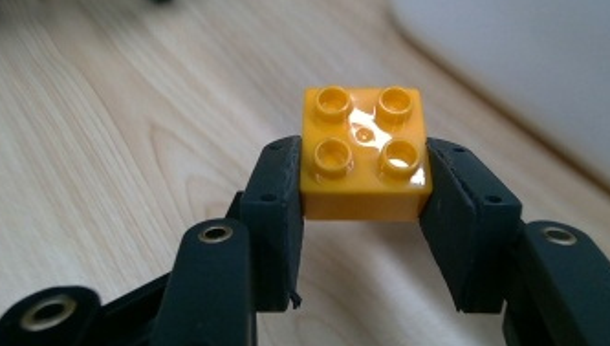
Camera distance of the point at (162,246), in m? Approx. 0.141 m.
The yellow-orange brick at (363,154) is how far from the camera, in m? Approx. 0.097 m.
closer to camera: the point at (305,86) or the point at (334,8)? The point at (305,86).
